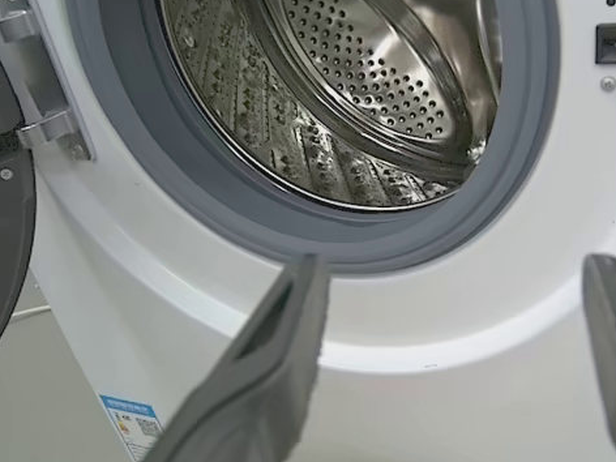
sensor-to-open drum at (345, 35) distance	80.6 cm
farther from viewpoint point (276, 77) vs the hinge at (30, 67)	point (276, 77)
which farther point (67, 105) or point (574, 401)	point (67, 105)
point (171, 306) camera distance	58.3 cm
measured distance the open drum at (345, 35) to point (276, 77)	10.0 cm
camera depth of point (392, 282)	48.3 cm
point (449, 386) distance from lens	48.7 cm
